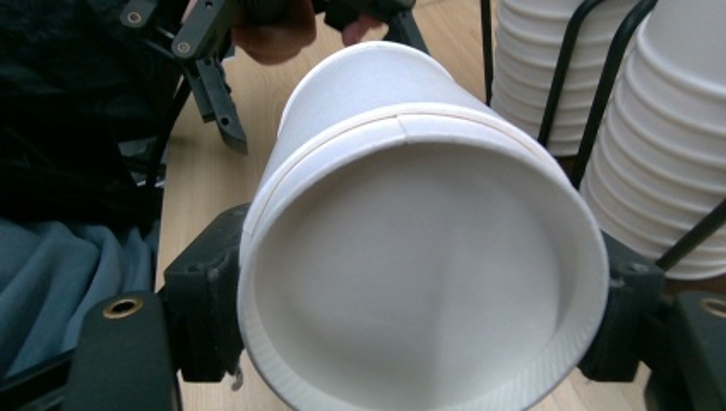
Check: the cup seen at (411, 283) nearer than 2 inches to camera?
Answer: no
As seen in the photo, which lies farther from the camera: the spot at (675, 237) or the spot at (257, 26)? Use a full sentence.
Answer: Of the pair the spot at (675, 237) and the spot at (257, 26), the one farther out is the spot at (257, 26).
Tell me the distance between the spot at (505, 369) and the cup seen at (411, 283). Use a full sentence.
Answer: The cup seen at (411, 283) lies at a distance from the spot at (505, 369) of about 1.1 inches.
